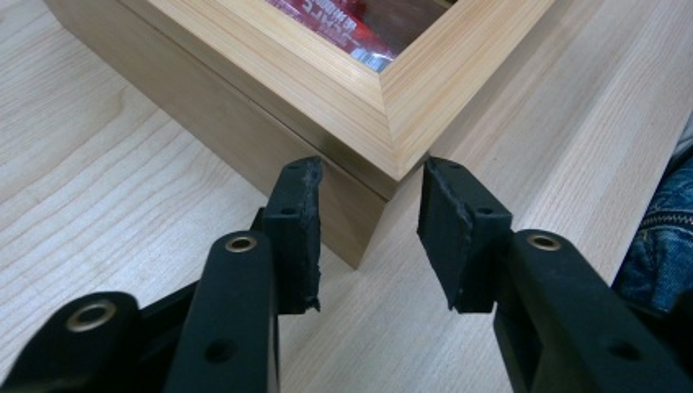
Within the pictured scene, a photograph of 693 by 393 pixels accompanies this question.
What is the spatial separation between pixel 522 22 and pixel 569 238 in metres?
0.11

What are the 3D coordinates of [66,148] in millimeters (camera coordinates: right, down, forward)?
(-141, -24, 176)

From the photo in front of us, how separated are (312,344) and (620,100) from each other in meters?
0.23

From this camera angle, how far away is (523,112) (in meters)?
0.21

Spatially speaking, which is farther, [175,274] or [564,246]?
[175,274]

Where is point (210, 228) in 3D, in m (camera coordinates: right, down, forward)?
(-0.064, 0.015, 0.165)

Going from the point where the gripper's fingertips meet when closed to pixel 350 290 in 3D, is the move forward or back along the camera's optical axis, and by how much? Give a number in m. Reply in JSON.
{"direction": "forward", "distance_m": 0.046}

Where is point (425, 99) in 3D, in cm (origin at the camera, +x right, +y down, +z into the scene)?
(2.4, -3.0, 10.8)

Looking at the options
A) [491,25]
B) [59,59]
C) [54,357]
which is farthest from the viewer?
[59,59]

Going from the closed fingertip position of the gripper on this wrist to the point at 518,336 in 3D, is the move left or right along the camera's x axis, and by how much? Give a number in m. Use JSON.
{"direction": "right", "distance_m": 0.025}

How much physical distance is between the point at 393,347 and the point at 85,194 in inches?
6.24

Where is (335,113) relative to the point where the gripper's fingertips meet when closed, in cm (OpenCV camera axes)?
(-1.3, -2.6, -1.0)

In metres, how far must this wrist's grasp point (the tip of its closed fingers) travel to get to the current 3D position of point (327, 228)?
0.04

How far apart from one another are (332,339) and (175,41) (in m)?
0.13

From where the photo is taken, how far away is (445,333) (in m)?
0.15

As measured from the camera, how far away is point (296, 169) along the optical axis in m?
0.10

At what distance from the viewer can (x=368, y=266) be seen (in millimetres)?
163

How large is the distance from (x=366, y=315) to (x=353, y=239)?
4.0 cm

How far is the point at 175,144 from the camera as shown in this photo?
0.18 meters

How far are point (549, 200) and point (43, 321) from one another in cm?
24.0

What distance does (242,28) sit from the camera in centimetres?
11.0

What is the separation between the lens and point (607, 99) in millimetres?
219

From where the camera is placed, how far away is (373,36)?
147mm

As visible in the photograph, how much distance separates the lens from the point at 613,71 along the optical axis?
0.23 metres

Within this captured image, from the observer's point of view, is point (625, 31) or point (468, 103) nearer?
point (468, 103)

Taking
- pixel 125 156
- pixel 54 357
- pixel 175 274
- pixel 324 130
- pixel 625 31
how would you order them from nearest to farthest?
pixel 54 357
pixel 324 130
pixel 175 274
pixel 125 156
pixel 625 31
